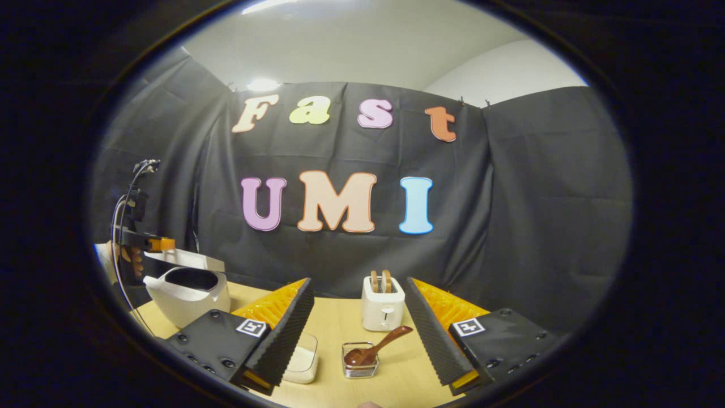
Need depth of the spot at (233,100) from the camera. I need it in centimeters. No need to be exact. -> 82
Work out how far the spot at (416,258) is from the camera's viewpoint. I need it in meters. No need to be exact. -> 0.83
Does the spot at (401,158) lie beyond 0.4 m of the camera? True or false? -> true
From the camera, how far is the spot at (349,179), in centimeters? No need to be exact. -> 88
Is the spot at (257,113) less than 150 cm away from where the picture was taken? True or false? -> true
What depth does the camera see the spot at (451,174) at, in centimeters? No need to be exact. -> 92
